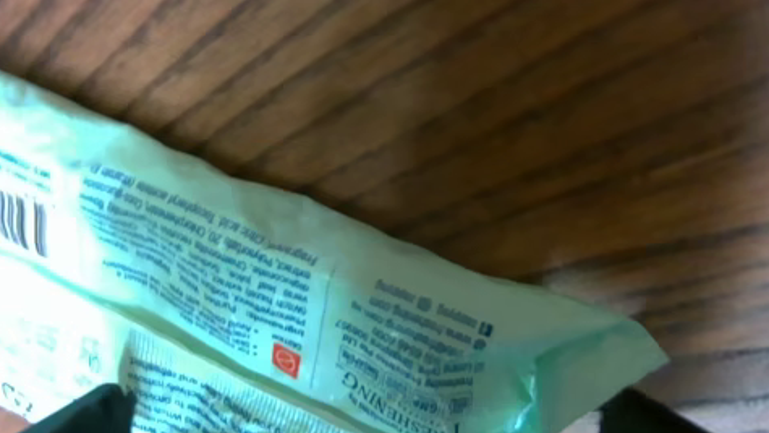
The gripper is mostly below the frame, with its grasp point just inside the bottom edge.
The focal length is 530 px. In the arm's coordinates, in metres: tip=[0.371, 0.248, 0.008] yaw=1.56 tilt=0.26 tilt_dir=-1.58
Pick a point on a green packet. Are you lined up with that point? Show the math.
Green packet: pixel (360, 378)
Spot straight below the gripper: (381, 414)
Gap right in the picture ≈ 0.000 m
Gap up in the picture ≈ 0.017 m
Picture right, in the arm's axes = (cos(yaw), sin(yaw)) = (cos(1.56), sin(1.56)) = (0.011, 1.000)
Picture up, in the arm's axes = (-sin(yaw), cos(yaw)) = (-1.000, 0.011)
Move = gap right * picture right + gap up * picture up = 0.000 * (0.011, 1.000) + 0.017 * (-1.000, 0.011) = (-0.017, 0.000) m
Target = tip + move = (0.371, 0.248) + (-0.017, 0.000) = (0.354, 0.248) m
Distance to move = sqrt((-0.017)^2 + 0.000^2) = 0.017 m
Lined up (within 0.02 m)? 0.017 < 0.02, so yes
